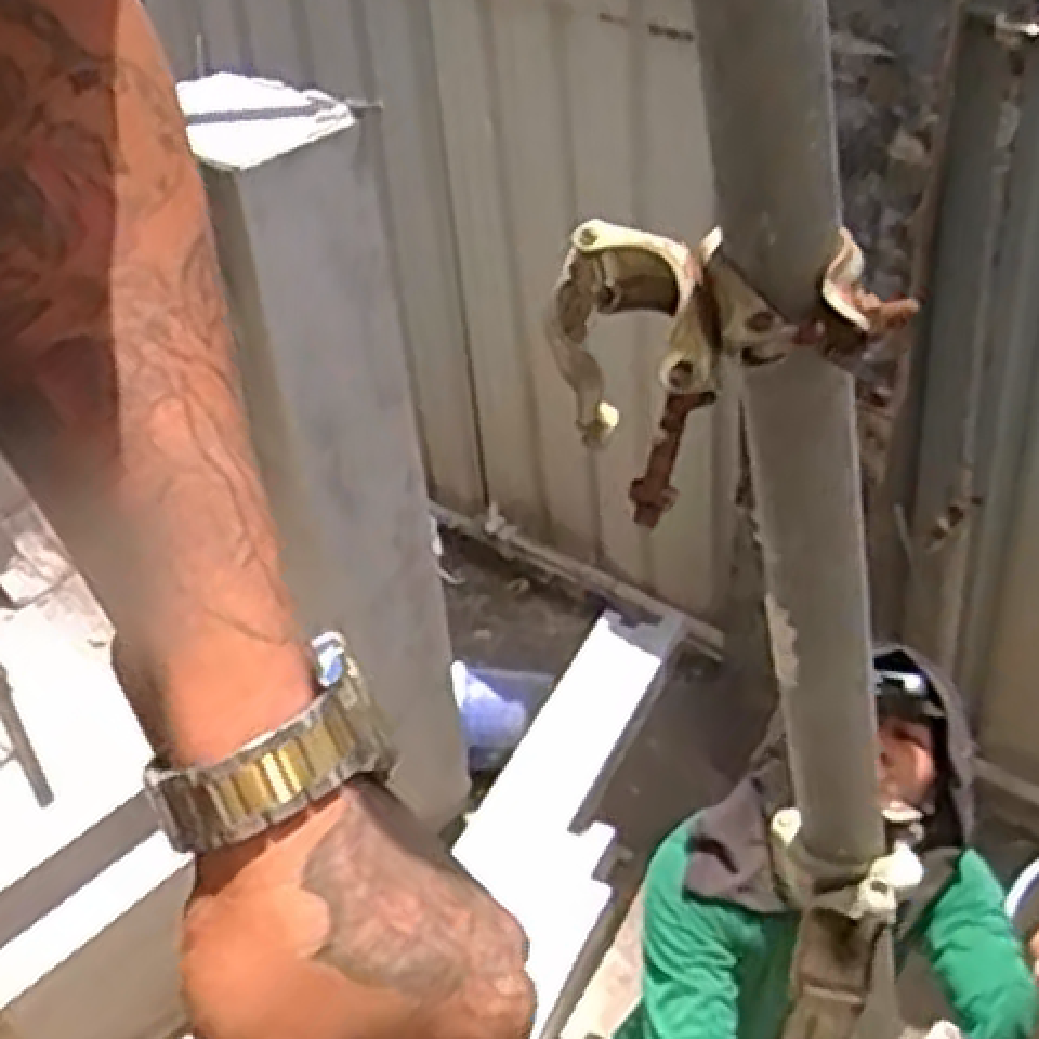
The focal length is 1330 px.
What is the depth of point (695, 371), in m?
0.51
